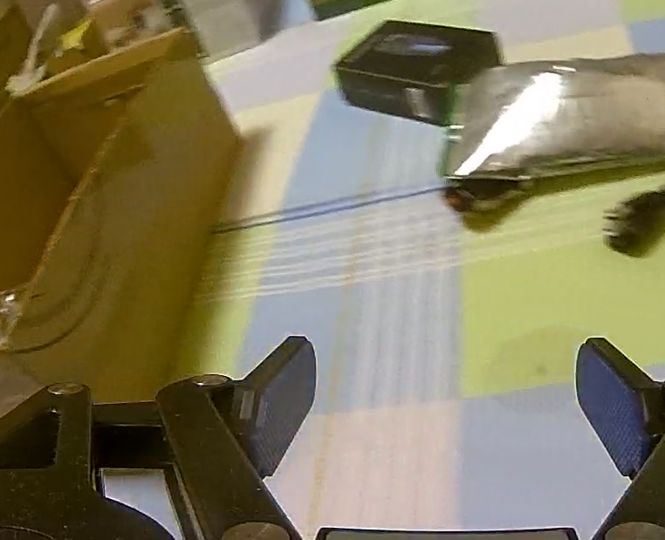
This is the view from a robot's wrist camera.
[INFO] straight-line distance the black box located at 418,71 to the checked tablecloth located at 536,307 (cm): 23.0
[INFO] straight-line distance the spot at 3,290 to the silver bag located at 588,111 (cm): 51.1
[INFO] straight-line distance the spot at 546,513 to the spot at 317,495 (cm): 12.1
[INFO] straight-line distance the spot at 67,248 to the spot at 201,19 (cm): 46.4
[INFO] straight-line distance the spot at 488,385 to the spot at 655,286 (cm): 11.0
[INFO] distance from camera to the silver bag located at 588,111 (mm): 389
